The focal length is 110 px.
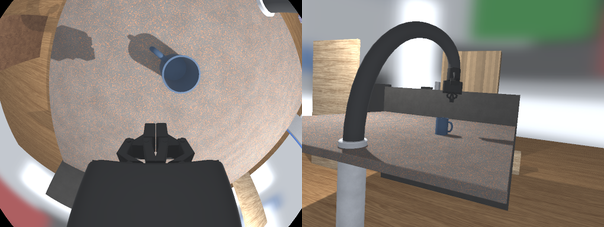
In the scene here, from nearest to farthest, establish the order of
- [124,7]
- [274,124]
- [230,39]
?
[124,7] < [230,39] < [274,124]

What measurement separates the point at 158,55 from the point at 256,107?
1.341ft

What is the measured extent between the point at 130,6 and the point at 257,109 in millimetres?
520

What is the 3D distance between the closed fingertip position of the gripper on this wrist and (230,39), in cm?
29.3

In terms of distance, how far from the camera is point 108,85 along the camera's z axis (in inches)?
10.40

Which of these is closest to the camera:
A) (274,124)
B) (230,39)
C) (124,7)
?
(124,7)

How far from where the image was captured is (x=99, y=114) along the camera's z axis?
0.312m

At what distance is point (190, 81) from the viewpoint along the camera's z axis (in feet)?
0.649

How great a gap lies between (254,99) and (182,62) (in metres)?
0.298

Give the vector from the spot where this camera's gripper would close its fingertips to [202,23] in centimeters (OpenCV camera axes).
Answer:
(11.2, -22.5, 5.6)

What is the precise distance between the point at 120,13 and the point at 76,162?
0.694 m

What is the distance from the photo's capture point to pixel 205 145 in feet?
1.224

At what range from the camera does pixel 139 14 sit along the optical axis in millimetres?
174

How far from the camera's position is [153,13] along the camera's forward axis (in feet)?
0.566

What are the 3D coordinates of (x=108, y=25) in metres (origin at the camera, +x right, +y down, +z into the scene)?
(-0.098, -0.201, 0.184)

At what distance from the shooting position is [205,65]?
23.0 centimetres

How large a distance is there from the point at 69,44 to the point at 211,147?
587mm

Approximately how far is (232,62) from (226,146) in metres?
0.336

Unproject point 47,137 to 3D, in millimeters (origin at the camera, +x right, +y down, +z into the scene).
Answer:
(-2060, 476, 1497)

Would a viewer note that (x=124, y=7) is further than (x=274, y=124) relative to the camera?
No

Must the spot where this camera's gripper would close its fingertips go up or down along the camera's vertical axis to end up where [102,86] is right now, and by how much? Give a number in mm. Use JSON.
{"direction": "up", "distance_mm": 89}

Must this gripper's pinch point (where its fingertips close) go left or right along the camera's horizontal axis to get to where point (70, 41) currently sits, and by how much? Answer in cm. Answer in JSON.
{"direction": "left", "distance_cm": 21.8}

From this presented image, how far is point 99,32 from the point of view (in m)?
0.192

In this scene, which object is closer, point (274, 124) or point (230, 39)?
point (230, 39)

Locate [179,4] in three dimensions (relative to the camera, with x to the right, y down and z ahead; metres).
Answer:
(0.062, -0.240, 0.156)

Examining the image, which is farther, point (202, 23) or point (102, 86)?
point (102, 86)

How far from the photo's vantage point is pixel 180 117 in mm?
308
